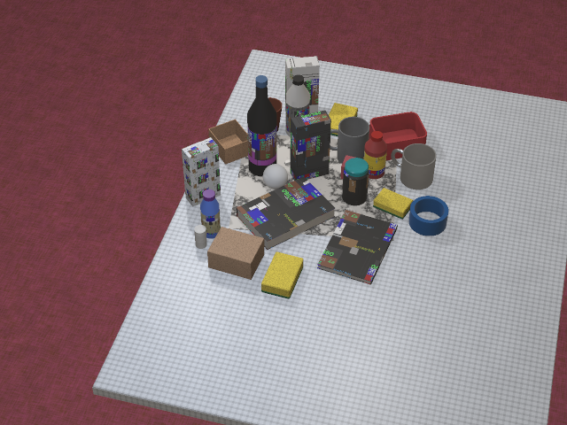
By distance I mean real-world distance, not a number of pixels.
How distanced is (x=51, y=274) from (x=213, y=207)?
125.8 cm

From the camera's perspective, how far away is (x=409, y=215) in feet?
9.168

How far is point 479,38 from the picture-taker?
15.512 feet

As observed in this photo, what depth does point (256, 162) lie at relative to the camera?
9.511 ft

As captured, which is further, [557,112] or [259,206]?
[557,112]

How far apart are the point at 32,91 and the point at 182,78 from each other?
24.12 inches

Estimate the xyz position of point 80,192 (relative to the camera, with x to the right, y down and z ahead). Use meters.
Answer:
(-0.751, -0.074, 4.057)

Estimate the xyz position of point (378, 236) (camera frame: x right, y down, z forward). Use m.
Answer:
(0.239, 0.061, 2.761)

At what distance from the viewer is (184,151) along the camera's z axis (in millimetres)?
2743

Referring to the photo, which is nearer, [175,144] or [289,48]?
[175,144]

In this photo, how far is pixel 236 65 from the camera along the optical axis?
458.9cm

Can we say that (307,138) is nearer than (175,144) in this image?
Yes

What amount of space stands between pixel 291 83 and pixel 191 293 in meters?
0.701

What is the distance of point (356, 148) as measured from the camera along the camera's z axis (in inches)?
114.65

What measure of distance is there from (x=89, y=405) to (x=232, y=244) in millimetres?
1008

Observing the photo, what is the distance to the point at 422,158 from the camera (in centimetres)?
292.8

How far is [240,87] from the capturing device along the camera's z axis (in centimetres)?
319.7
